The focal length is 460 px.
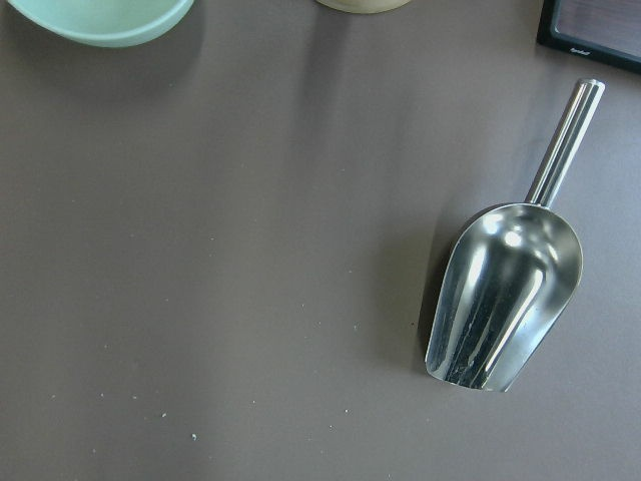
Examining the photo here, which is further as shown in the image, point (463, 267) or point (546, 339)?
point (546, 339)

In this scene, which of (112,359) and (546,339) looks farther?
(546,339)

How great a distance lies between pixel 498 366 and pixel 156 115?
0.311 m

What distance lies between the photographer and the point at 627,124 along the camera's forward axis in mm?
384

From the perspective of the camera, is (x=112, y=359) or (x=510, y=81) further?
(x=510, y=81)

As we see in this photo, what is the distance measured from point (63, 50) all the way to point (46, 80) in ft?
0.080

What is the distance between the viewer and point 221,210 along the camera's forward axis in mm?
341

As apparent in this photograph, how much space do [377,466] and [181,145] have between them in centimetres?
28.3

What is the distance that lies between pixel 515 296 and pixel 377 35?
22.3 cm

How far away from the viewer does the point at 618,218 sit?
38.3 centimetres

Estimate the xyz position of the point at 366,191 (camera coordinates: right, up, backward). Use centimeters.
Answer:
(3.4, 3.6, -35.5)

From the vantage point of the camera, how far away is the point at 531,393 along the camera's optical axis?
373mm

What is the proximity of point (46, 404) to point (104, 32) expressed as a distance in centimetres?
26.1

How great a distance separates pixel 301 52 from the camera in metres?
0.348

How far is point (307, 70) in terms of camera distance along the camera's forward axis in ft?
1.145

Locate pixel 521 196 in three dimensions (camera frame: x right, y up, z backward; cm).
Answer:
(16.0, 3.4, -37.2)

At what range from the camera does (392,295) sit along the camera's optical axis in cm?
35.8

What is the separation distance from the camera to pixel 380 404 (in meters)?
0.357

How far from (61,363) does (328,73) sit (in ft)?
0.937

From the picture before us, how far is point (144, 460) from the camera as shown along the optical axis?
334 millimetres

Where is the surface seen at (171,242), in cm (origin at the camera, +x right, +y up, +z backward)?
(-10.9, -0.2, -33.6)
